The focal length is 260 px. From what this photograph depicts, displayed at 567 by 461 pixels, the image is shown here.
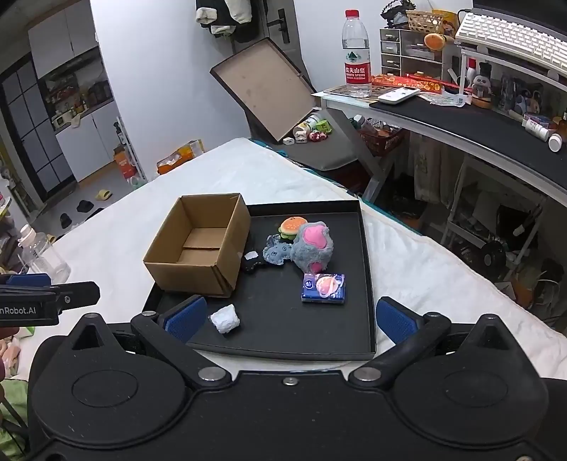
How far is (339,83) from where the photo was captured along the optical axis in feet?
3.38

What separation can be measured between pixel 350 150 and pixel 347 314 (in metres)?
0.64

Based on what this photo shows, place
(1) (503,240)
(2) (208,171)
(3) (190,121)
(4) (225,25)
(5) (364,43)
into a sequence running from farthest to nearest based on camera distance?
(3) (190,121) > (4) (225,25) > (2) (208,171) > (1) (503,240) > (5) (364,43)

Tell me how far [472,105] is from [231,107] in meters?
1.74

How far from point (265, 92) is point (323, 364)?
100.4 centimetres

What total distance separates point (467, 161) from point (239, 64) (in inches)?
35.83

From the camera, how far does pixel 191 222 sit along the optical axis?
0.59m

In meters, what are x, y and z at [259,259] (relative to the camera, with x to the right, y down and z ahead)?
(-0.060, 0.048, 0.503)

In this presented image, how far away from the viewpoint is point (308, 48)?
3.428ft

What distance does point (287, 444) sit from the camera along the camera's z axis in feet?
0.12

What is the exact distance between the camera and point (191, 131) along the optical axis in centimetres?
170.7

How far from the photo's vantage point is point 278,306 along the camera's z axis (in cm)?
43.8

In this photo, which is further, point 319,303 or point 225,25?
point 225,25

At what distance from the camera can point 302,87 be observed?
1.06m

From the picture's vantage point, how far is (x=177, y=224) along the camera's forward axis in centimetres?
53.8

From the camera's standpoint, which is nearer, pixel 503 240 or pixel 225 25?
pixel 503 240

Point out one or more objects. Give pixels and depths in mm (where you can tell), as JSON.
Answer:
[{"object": "black tray", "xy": [362, 249], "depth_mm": 503}, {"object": "clear bottle", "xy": [44, 257]}, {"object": "burger plush", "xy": [292, 227]}, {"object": "white wrapped wad", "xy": [225, 318], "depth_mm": 396}, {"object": "water bottle", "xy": [356, 57]}, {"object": "desk", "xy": [478, 124], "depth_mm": 388}]

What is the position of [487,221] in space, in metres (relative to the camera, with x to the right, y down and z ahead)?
(0.661, -0.042, 0.697)
